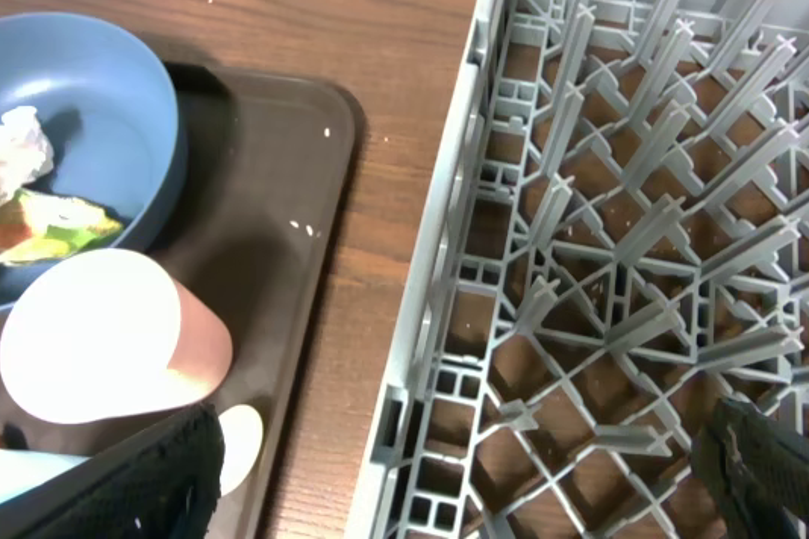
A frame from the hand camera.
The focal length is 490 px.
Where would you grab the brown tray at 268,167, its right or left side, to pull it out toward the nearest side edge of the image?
left
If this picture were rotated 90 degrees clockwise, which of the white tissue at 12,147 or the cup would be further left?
the cup
